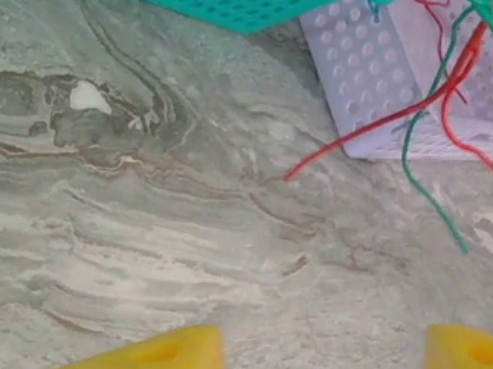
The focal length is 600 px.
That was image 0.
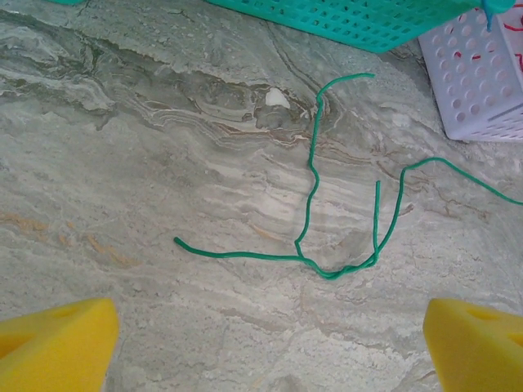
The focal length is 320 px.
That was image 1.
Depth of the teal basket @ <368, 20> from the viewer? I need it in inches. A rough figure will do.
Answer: 10 in
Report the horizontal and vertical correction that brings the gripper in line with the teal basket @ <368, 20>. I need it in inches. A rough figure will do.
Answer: Right: 3 in, up: 4 in
